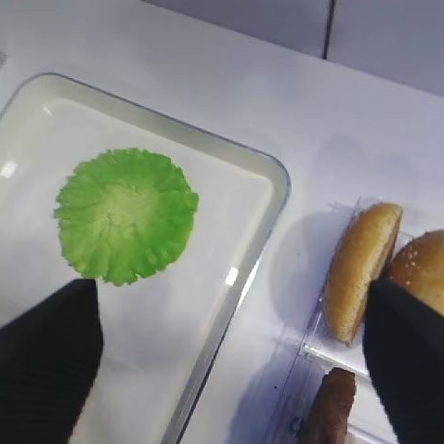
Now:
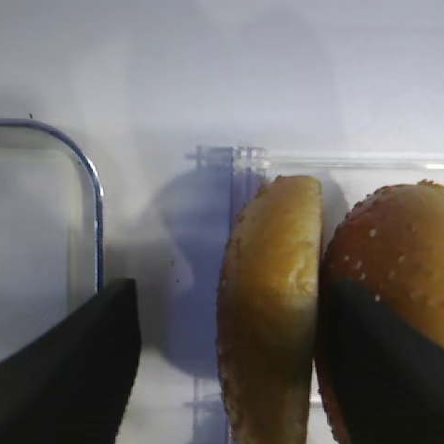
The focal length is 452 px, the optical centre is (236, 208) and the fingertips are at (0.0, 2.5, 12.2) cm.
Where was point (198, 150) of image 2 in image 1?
[335, 203]
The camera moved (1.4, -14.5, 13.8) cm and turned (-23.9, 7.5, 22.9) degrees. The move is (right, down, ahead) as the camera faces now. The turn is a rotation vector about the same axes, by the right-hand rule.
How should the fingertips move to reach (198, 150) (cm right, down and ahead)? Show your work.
In image 1: (335, 203)
Lens distortion: small
With the camera's turn undone = (335, 203) rotated by (23.9, -7.5, -22.9) degrees = (232, -23)
Shift in y = -23 - 150 = -173 px
Pixels from centre = -23 - 208 = -231 px
Depth = (focal length * move down - pixels from centre * move ahead) / shift = (452 * (-14.5) - (-231) * 13.8) / (-173) = (-6554 - (-3187.8)) / (-173) = -3366.2 / (-173) = 19.5 cm
Right of the camera = (x - centre x) * depth / focal length = (198 - 236) * 19.5 / 452 = -1.6 cm
Down from the camera = (y - centre y) * depth / focal length = (150 - 208) * 19.5 / 452 = -2.5 cm
Offset = (right, down, depth) - fingertips = (-1.6, -2.5, 19.5) - (0.0, 2.5, 12.2) = (-1.6, -5.0, 7.3) cm
Between the fingers? no
